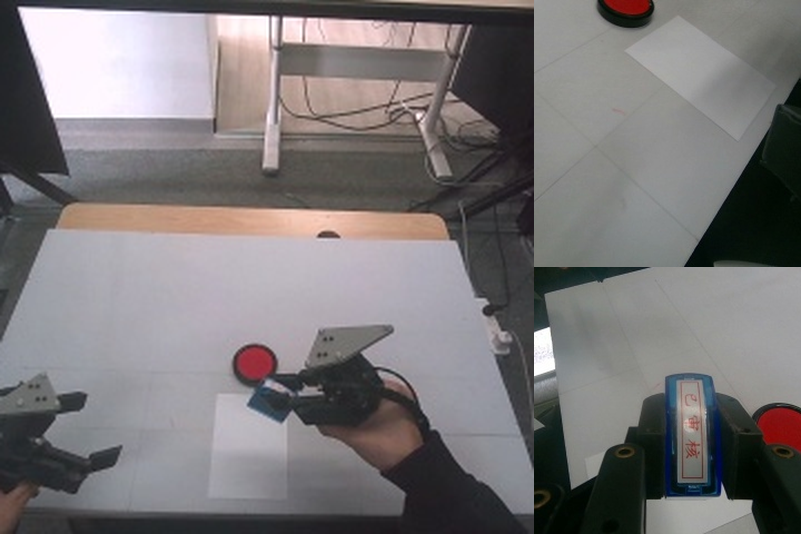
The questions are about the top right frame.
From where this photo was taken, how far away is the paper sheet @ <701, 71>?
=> 27.8 cm.
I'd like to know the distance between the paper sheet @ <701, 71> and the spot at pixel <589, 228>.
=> 20.0 cm.
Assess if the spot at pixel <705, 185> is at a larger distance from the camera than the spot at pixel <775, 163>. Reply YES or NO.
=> YES.
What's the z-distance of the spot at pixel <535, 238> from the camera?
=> 14.7 cm.
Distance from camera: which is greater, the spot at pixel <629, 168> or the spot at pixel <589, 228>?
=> The spot at pixel <629, 168>.
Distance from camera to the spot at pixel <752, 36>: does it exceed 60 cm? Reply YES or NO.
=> NO.
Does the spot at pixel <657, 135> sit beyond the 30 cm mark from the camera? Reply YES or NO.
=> NO.
